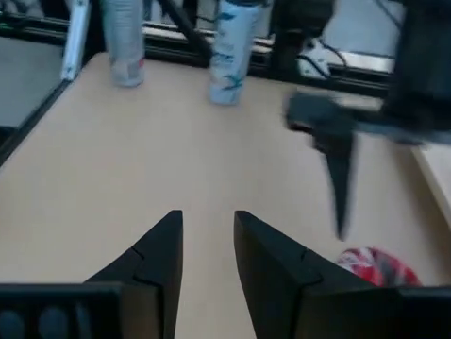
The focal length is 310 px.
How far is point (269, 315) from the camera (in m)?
0.073
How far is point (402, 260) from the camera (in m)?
0.325
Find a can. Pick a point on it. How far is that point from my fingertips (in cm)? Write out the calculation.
Where the fingertips would meet: at (210, 223), depth ≈ 10.9 cm
Can: at (116, 26), depth ≈ 44.3 cm
Forward = object depth - fingertip depth = 44.3 - 10.9 = 33.4 cm
Right of the fingertips ≈ -10.4 cm
Down from the fingertips ≈ -22.9 cm
Distance = √(forward² + right² + down²) = √(33.4² + (-10.4)² + (-22.9)²) = 41.8 cm
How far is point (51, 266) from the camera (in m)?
0.293
